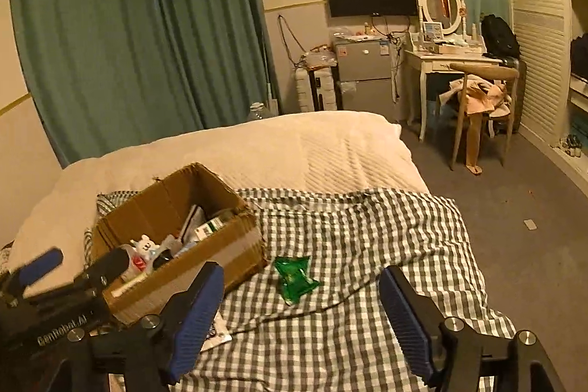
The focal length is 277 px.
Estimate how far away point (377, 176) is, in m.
0.603
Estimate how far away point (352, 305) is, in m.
0.411
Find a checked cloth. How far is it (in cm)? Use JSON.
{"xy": [347, 343], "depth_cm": 35.5}
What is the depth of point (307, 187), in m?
0.642
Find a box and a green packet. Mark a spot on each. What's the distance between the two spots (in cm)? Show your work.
Box: at (169, 280), depth ≈ 34.7 cm
Green packet: at (294, 278), depth ≈ 44.9 cm
Gap across the image ≈ 17.8 cm
Depth gap = 44.9 − 34.7 = 10.2 cm
Distance = √(gap across the image² + depth gap²) = √(17.8² + 10.2²) = 20.5 cm
